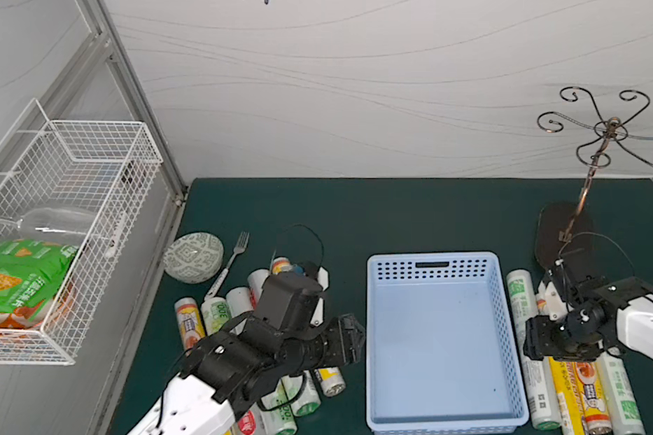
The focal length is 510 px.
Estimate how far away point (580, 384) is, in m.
0.888
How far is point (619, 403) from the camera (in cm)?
85.4
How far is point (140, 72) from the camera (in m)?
1.024
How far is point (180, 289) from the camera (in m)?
1.040
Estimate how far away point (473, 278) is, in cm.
104.6
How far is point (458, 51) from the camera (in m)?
0.997
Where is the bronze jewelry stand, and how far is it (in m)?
(565, 228), 1.096 m
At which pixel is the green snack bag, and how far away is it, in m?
(7, 283), 0.550 m
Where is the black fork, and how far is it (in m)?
(244, 238), 1.114 m
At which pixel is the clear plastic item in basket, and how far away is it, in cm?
(57, 224), 63.7 cm
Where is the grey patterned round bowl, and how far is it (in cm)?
(190, 258), 106.4 cm
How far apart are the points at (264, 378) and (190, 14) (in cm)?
73.2
